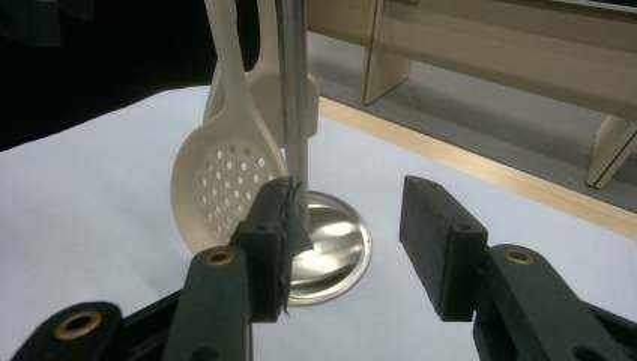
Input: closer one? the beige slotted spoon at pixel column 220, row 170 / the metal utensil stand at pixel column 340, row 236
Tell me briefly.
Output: Looks like the beige slotted spoon.
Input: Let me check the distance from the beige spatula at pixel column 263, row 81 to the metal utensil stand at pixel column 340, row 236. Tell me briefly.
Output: About 171 millimetres apart.
